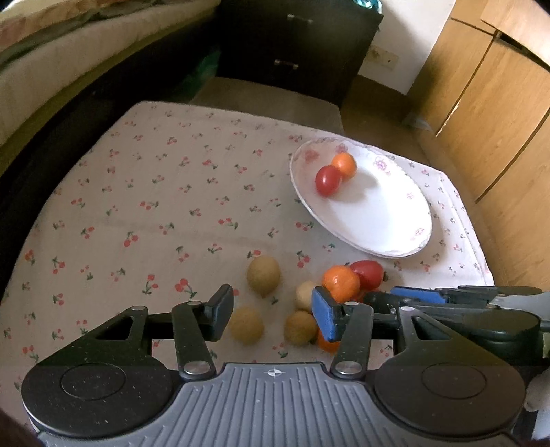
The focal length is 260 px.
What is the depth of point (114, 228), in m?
0.209
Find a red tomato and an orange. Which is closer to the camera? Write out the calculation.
Red tomato: at (329, 177), depth ≈ 28.1 cm
Orange: at (340, 280), depth ≈ 21.0 cm
Comparison: 21.0 < 28.1
Closer to the camera: orange
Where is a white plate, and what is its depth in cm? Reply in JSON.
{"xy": [378, 211], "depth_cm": 30.4}
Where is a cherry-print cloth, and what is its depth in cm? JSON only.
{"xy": [165, 213], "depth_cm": 23.5}
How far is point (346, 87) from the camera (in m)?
0.904
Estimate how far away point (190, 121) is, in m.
0.334
